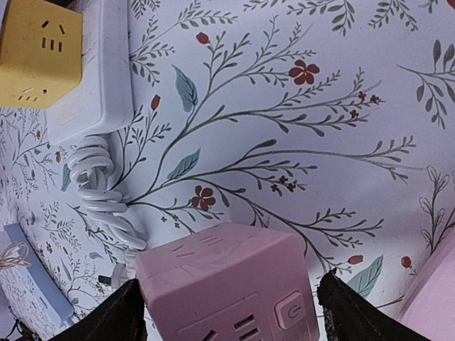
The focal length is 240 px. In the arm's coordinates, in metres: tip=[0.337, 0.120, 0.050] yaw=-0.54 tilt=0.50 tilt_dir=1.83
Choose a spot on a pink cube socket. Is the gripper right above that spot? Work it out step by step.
Pink cube socket: at (227, 277)
Spot straight below the gripper: (232, 293)
Error right in the picture ≈ 0.007 m, after correcting for the viewing angle (in raw pixels, the point is left of the landing spot)
Error up in the picture ≈ 0.020 m
Picture right, in the arm's axes = (cos(yaw), sin(yaw)) = (cos(-0.54), sin(-0.54)) = (0.858, -0.514)
Picture up, in the arm's axes = (-sin(yaw), cos(yaw)) = (0.514, 0.858)
Move = error right * picture right + error up * picture up = 0.007 * (0.858, -0.514) + 0.020 * (0.514, 0.858) = (0.016, 0.014) m
New position = tip + move = (0.337, 0.120) + (0.016, 0.014) = (0.353, 0.134) m
Length of the move = sqrt(0.016^2 + 0.014^2) = 0.021 m
Lined up (within 0.02 m)? 0.021 >= 0.02, so no
